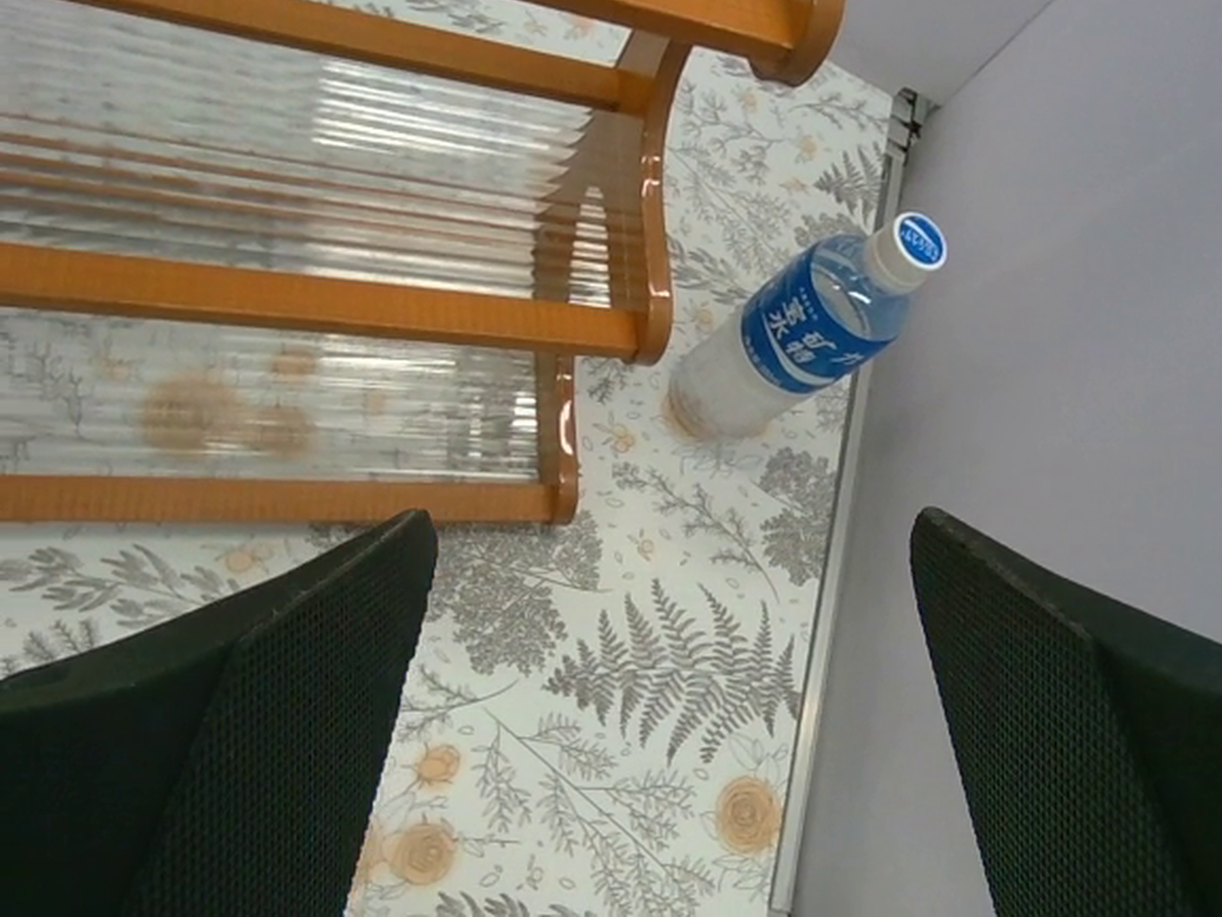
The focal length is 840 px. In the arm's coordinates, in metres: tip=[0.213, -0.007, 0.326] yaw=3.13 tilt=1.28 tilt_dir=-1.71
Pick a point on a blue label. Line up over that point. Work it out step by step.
Blue label: at (797, 346)
Spot straight below the gripper: (426, 667)
Error right in the picture ≈ 0.143 m
Error up in the picture ≈ 0.148 m
Picture right, in the arm's axes = (cos(yaw), sin(yaw)) = (cos(3.13), sin(3.13)) = (-1.000, 0.012)
Picture up, in the arm's axes = (-sin(yaw), cos(yaw)) = (-0.012, -1.000)
Move = error right × picture right + error up × picture up = 0.143 × (-1.000, 0.012) + 0.148 × (-0.012, -1.000) = (-0.145, -0.146) m
New position = tip + move = (0.213, -0.007) + (-0.145, -0.146) = (0.068, -0.153) m
Distance to move = √((-0.145)² + (-0.146)²) = 0.206 m
Lined up to begin with (within 0.02 m)? 0.206 ≥ 0.02, so no
